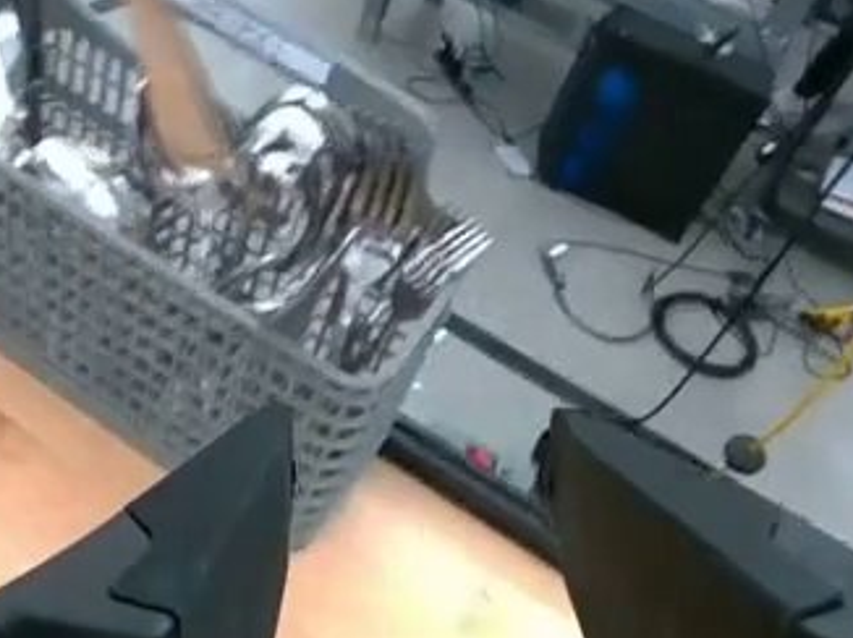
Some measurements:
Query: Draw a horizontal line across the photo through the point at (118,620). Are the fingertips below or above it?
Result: above
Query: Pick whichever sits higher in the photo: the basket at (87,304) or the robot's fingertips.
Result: the basket at (87,304)
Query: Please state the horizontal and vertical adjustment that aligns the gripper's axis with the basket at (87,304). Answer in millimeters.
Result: left: 131 and down: 92
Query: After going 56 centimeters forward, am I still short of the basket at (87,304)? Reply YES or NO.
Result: NO
